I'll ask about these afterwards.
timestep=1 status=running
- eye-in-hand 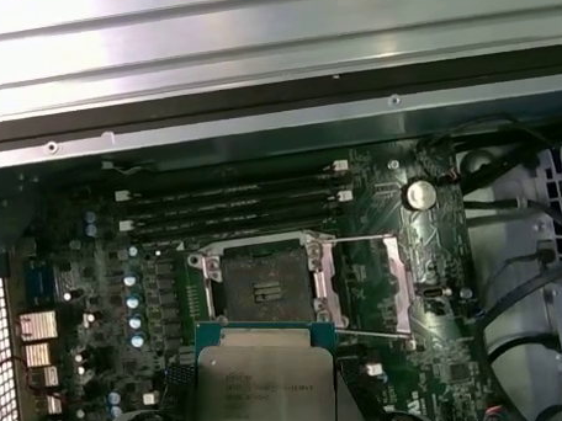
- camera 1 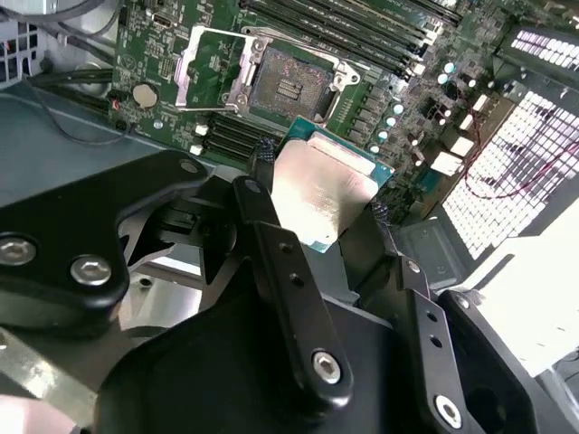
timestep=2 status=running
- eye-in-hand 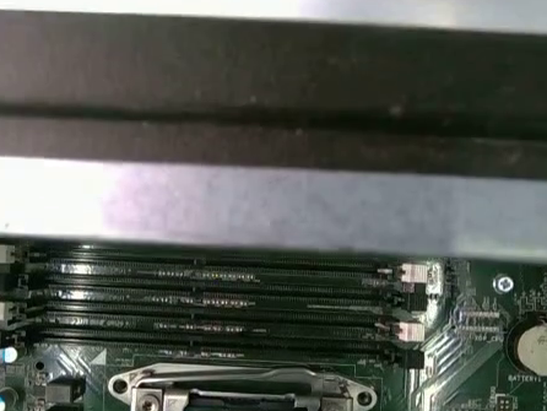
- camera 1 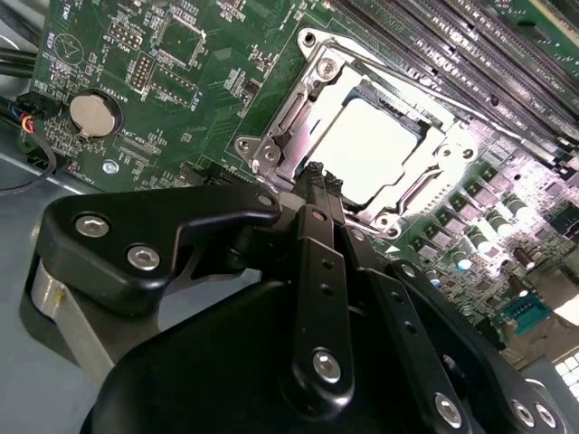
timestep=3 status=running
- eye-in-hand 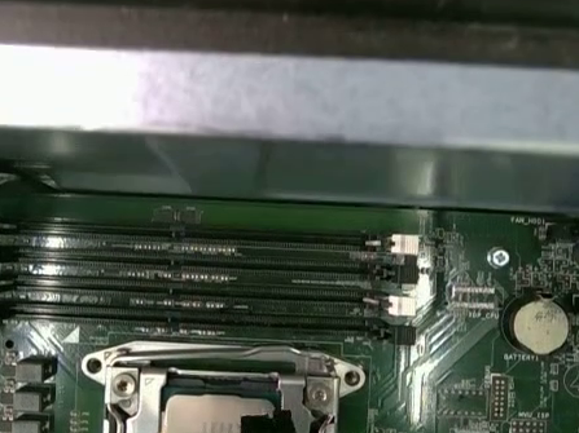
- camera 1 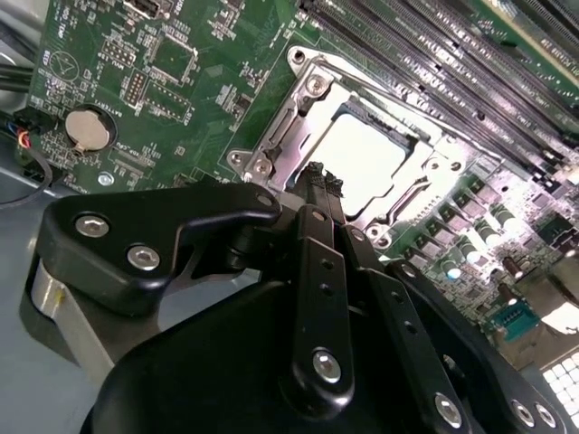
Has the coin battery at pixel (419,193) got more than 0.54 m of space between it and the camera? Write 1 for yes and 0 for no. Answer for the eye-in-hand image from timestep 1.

0

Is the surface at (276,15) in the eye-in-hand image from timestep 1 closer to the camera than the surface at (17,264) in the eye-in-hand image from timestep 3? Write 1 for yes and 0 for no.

0

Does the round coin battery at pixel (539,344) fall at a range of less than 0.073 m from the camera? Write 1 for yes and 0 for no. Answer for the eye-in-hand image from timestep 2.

0

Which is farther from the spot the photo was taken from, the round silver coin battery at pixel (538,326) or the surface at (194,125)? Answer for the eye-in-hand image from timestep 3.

The round silver coin battery at pixel (538,326).

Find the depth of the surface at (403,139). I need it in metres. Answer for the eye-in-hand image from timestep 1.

Around 0.350 m.

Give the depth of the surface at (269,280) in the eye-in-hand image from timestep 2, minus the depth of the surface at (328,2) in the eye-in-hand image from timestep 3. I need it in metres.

0.144 m.

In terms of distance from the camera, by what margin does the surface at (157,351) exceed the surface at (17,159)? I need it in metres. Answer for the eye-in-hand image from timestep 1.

Around 0.146 m.

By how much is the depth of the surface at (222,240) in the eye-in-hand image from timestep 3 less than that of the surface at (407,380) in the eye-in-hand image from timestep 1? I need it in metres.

0.159 m.

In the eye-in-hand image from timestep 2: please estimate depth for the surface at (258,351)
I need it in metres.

Around 0.182 m.

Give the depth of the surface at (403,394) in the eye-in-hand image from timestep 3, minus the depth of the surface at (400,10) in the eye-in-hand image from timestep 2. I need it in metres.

-0.038 m.

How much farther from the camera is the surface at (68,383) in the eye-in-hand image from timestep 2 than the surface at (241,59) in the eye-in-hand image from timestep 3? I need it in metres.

0.136 m.

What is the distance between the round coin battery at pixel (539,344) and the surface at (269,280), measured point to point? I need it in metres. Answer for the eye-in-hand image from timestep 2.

Around 0.105 m.

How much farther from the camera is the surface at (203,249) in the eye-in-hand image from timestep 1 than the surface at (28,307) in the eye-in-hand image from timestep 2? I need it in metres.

0.161 m.

